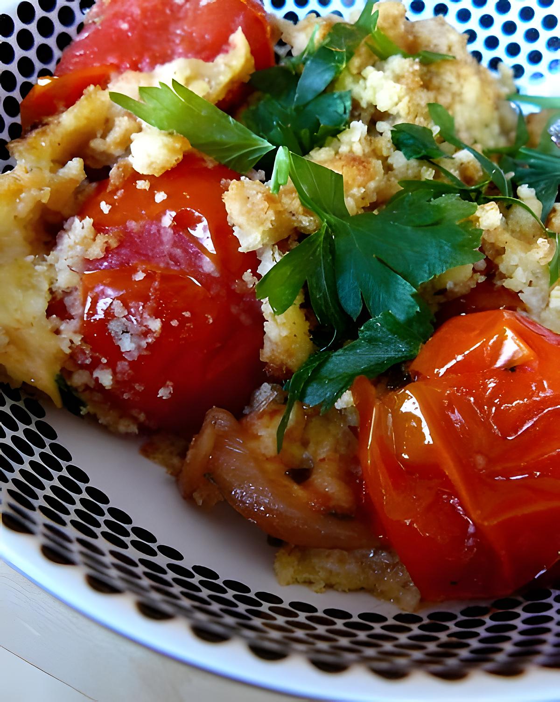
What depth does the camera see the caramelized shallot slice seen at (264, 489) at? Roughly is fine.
0.11m
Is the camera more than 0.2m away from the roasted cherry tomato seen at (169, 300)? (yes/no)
No
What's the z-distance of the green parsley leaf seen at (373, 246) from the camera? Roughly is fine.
0.11m
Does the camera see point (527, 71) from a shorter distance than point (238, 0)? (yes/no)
No
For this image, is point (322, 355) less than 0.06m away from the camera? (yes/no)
No
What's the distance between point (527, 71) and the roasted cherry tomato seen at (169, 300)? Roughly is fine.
0.07m
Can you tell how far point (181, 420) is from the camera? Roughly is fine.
0.12m
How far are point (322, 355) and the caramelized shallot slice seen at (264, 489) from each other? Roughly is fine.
0.02m
